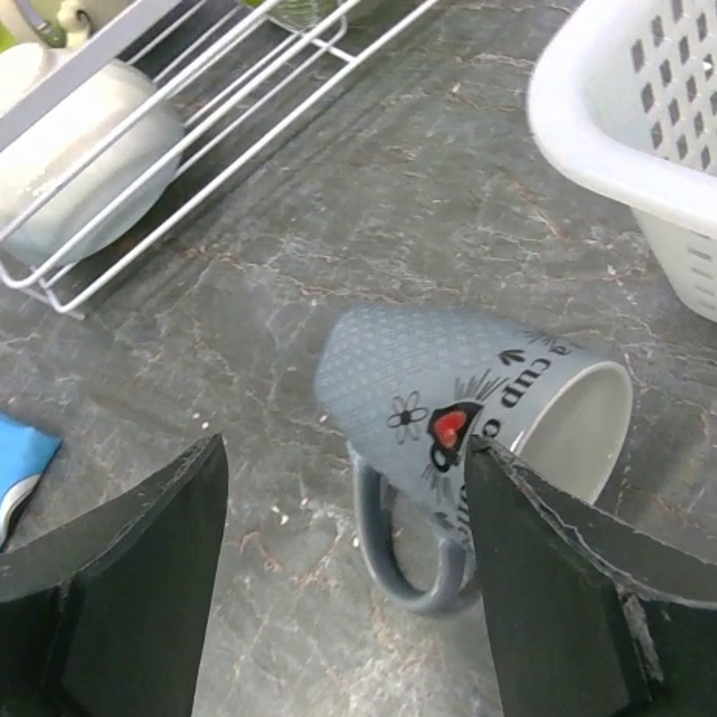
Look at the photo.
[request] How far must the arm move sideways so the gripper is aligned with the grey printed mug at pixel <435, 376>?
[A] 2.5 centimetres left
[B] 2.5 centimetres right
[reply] B
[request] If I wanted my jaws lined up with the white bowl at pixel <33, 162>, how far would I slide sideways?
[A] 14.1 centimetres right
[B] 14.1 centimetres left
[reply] B
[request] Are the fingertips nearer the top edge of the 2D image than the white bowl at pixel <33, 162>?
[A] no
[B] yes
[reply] A
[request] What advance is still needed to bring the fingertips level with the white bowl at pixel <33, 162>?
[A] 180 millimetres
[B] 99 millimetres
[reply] A
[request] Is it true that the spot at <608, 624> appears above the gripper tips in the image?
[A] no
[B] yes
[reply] A
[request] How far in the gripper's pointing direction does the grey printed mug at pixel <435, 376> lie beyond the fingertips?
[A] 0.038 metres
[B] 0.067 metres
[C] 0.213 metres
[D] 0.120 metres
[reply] A
